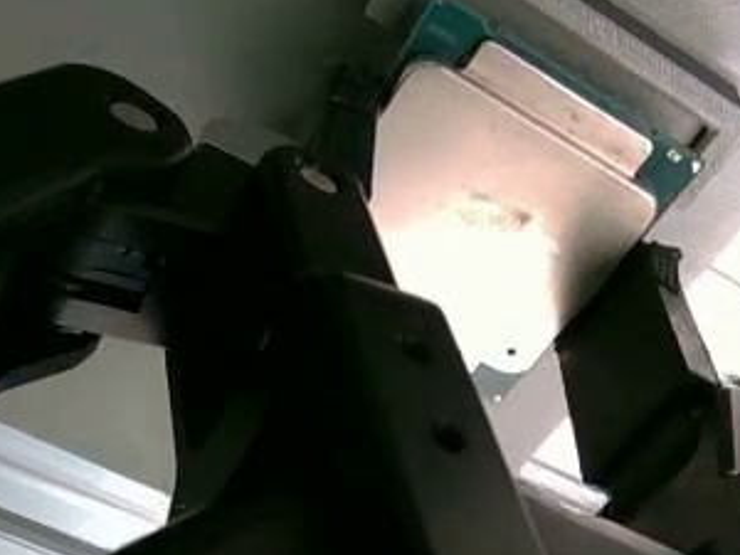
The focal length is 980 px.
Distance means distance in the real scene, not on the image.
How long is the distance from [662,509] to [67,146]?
8.0cm

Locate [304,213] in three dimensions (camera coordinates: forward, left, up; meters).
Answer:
(0.108, 0.007, 0.007)

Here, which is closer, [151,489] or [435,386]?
[435,386]

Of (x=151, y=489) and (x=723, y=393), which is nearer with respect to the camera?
(x=723, y=393)

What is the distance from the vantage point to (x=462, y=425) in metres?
0.086

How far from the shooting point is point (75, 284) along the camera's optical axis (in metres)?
0.107

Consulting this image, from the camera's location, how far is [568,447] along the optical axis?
207 mm

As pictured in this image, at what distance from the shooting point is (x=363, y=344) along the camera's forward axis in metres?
0.088

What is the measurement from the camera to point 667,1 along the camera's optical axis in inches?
5.87

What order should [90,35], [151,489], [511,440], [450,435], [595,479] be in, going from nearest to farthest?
1. [450,435]
2. [595,479]
3. [90,35]
4. [511,440]
5. [151,489]

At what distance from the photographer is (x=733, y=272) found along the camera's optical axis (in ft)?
0.595

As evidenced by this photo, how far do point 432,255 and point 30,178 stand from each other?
73 mm

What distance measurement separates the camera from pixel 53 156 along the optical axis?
99mm

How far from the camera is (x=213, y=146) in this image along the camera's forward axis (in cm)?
12.6

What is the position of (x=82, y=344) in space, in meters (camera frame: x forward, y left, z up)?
(0.109, 0.032, -0.007)

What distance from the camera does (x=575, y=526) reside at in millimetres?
92

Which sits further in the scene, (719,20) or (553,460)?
(553,460)

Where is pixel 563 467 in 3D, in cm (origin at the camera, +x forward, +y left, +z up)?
(21.1, -4.3, -4.2)

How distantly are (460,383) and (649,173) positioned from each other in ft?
0.229

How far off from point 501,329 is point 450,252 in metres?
0.017

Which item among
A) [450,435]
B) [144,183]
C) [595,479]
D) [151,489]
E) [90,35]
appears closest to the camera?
[450,435]

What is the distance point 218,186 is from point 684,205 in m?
0.083
